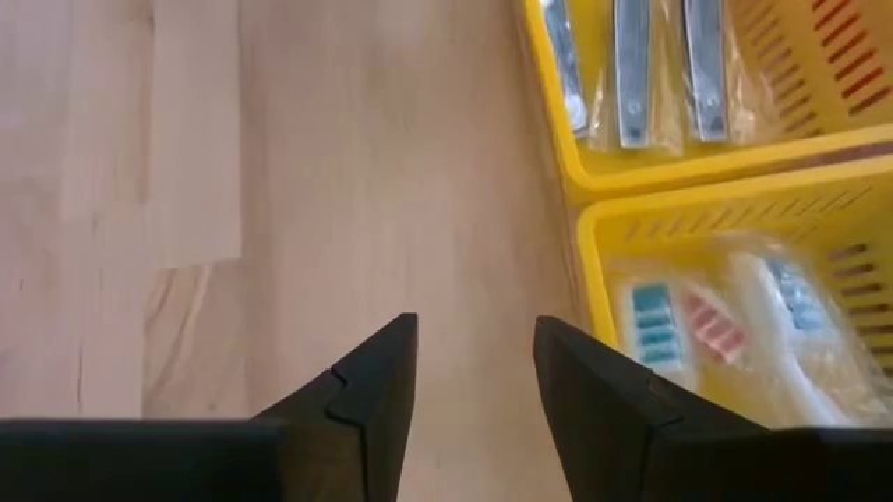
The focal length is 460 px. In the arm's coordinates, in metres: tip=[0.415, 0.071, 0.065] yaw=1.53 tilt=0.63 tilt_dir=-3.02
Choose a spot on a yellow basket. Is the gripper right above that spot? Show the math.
Yellow basket: pixel (816, 42)
Where the gripper would land: (492, 348)
Offset right in the image ≈ 0.122 m
Offset up in the image ≈ 0.107 m
Image right, in the arm's axes = (cos(yaw), sin(yaw)) = (cos(1.53), sin(1.53)) = (0.041, 0.999)
Image up, in the arm's axes = (-sin(yaw), cos(yaw)) = (-0.999, 0.041)
Move = offset right × image right + offset up × image up = 0.122 × (0.041, 0.999) + 0.107 × (-0.999, 0.041) = (-0.102, 0.126) m
New position = tip + move = (0.415, 0.071) + (-0.102, 0.126) = (0.313, 0.197) m
Length of the move = √((-0.102)² + 0.126²) = 0.162 m
Lined up (within 0.02 m)? 0.162 ≥ 0.02, so no
